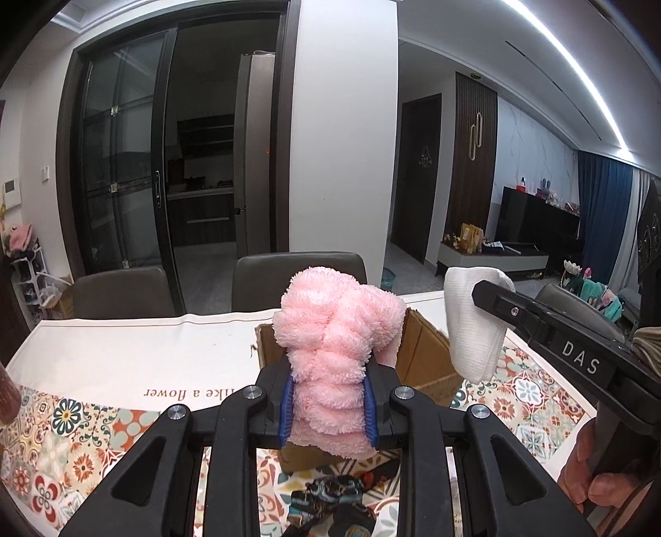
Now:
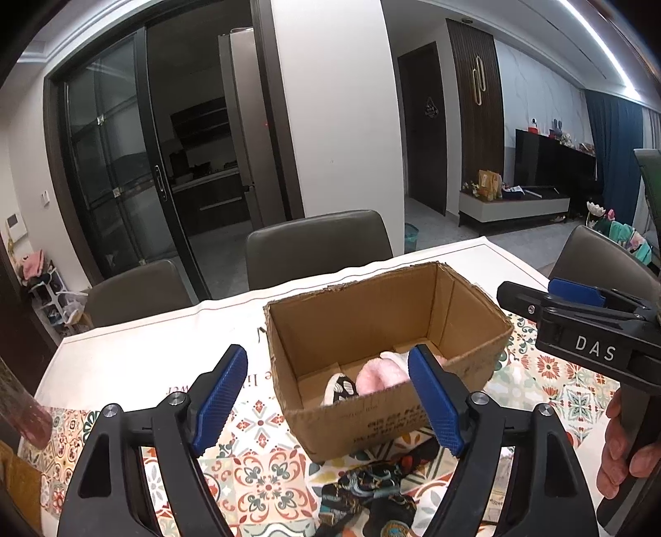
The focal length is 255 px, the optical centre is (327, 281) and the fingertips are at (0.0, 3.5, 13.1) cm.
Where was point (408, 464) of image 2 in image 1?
[370, 479]
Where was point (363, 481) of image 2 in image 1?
[330, 488]
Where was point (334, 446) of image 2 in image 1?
[304, 457]
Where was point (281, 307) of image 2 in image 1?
[268, 331]
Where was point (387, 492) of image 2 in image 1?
[351, 499]
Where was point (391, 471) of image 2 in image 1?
[354, 482]
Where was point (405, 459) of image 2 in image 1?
[366, 476]
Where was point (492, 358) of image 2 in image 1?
[449, 392]
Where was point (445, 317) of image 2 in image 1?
[412, 355]
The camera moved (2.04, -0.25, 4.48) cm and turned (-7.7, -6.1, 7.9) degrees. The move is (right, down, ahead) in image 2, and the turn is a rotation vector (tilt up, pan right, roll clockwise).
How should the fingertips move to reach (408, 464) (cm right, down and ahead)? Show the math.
Match in image 1: (370, 479)
Lens distortion: too large to triangulate
Depth by eye ≈ 22.3 cm
Right of the camera ≈ 9.2 cm
Down from the camera ≈ 20.8 cm
From the fingertips = (right, down, depth) - fingertips = (9.2, 20.8, 22.3) - (0.0, 3.5, 13.1) = (9.2, 17.3, 9.2) cm
Between the fingers? no
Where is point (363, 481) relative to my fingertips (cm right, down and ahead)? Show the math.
Match in image 1: (330, 488)
Lens distortion: too large to triangulate
Depth by eye ≈ 18.9 cm
Right of the camera ≈ 3.5 cm
Down from the camera ≈ 19.5 cm
From the fingertips = (right, down, depth) - fingertips = (3.5, 19.5, 18.9) - (0.0, 3.5, 13.1) = (3.5, 16.0, 5.8) cm
Between the fingers? no
